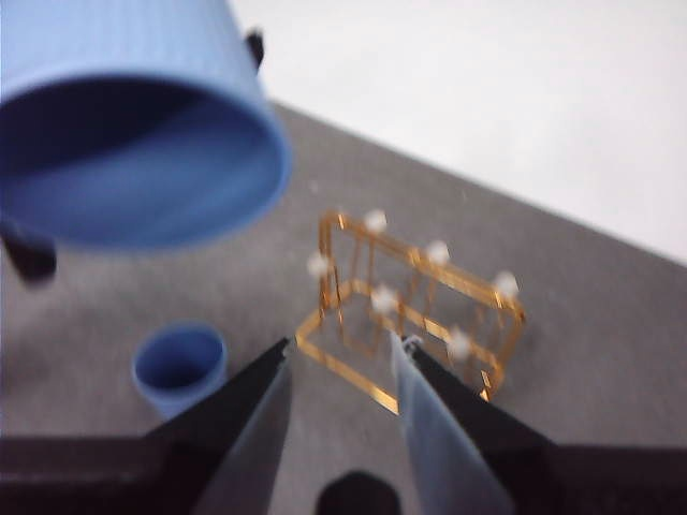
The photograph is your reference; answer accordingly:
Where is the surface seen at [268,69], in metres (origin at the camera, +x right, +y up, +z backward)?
(-0.171, 0.385, -0.999)

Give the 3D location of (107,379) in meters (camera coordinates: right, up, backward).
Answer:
(-0.273, -0.138, -0.544)

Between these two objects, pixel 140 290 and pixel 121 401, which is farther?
pixel 140 290

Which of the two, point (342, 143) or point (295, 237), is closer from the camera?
point (295, 237)

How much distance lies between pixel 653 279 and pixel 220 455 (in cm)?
77.7

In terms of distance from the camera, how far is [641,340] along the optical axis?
62.2 centimetres

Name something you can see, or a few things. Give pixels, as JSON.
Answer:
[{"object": "gold wire cup rack", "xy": [412, 312]}]

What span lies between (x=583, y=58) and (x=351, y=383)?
52.3cm

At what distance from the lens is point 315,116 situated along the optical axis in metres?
1.000

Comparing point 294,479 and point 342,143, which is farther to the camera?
point 342,143

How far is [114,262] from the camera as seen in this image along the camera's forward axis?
672 millimetres

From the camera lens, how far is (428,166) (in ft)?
2.917

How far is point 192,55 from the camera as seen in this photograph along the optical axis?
112 millimetres

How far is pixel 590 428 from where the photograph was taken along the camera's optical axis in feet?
1.746

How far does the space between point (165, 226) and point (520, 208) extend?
731mm

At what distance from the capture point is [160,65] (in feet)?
0.344

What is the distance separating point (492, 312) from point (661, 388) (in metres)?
0.209

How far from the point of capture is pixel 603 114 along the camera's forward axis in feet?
2.230
